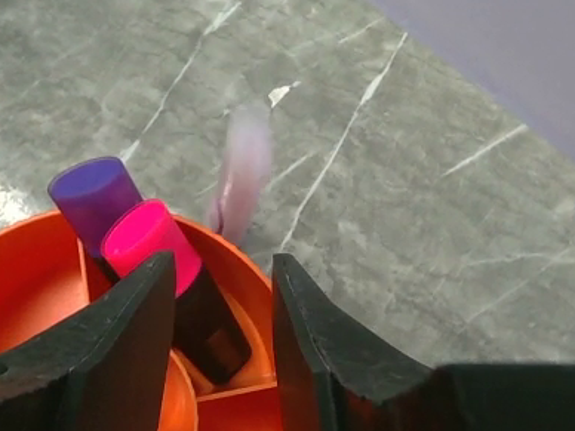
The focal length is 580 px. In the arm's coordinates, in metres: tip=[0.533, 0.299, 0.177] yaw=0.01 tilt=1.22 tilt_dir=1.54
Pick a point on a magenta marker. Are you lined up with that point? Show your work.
Magenta marker: at (208, 335)
Where the gripper would land, going straight down: (206, 309)
Error right in the image: about 0.002 m
Error up in the image: about -0.008 m
Image right, in the arm's axes = (cos(yaw), sin(yaw)) = (cos(0.01), sin(0.01)) = (1.000, 0.010)
Image up, in the arm's axes = (-sin(yaw), cos(yaw)) = (-0.010, 1.000)
Move = error right * image right + error up * image up = 0.002 * (1.000, 0.010) + (-0.008) * (-0.010, 1.000) = (0.002, -0.008) m
New position = tip + move = (0.533, 0.299) + (0.002, -0.008) = (0.535, 0.291) m
Length of the move = sqrt(0.002^2 + (-0.008)^2) = 0.008 m
Lined up (within 0.02 m)? 0.008 < 0.02, so yes
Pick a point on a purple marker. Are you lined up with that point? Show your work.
Purple marker: at (92, 191)
Where the gripper would land, going straight down: (206, 309)
Error right in the image: about -0.039 m
Error up in the image: about 0.030 m
Image right, in the arm's axes = (cos(yaw), sin(yaw)) = (cos(0.01), sin(0.01)) = (1.000, 0.010)
Image up, in the arm's axes = (-sin(yaw), cos(yaw)) = (-0.010, 1.000)
Move = error right * image right + error up * image up = -0.039 * (1.000, 0.010) + 0.030 * (-0.010, 1.000) = (-0.039, 0.030) m
New position = tip + move = (0.533, 0.299) + (-0.039, 0.030) = (0.494, 0.329) m
Length of the move = sqrt((-0.039)^2 + 0.030^2) = 0.049 m
Lined up (within 0.02 m)? 0.049 >= 0.02, so no
